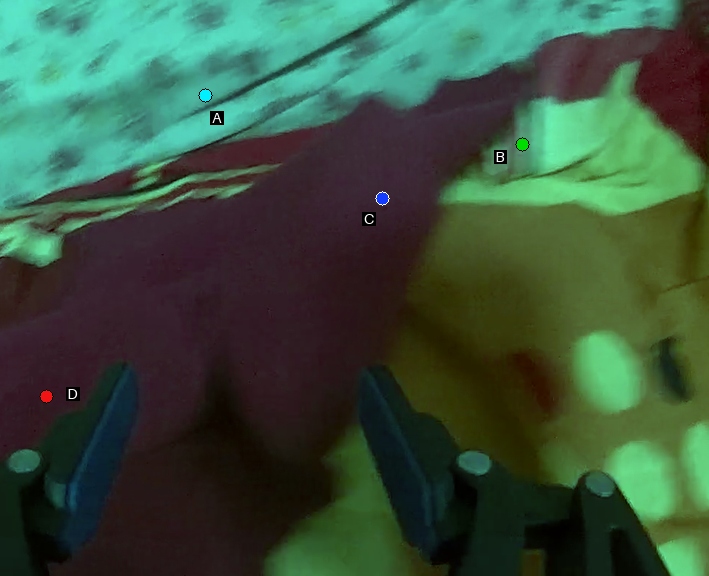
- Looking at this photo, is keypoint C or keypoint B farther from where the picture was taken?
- keypoint B
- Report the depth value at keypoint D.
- 18 centimetres
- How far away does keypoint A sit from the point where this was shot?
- 30 centimetres
